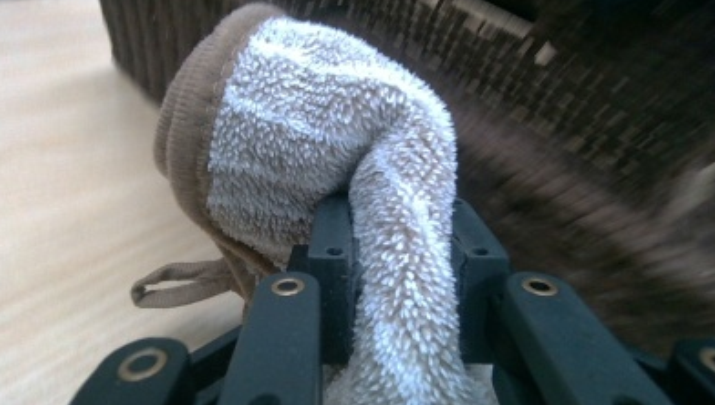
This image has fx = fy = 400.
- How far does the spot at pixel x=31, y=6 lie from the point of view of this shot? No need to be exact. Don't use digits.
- Thirty-six centimetres
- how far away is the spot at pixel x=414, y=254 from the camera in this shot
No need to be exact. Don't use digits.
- Eight centimetres
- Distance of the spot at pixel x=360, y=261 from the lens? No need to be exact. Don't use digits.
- Eight centimetres
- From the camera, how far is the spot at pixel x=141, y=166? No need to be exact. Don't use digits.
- Twenty-five centimetres
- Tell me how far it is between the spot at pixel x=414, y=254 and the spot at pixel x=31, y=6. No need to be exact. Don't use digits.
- Forty-six centimetres
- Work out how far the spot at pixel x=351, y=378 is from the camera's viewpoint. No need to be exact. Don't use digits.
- Seven centimetres
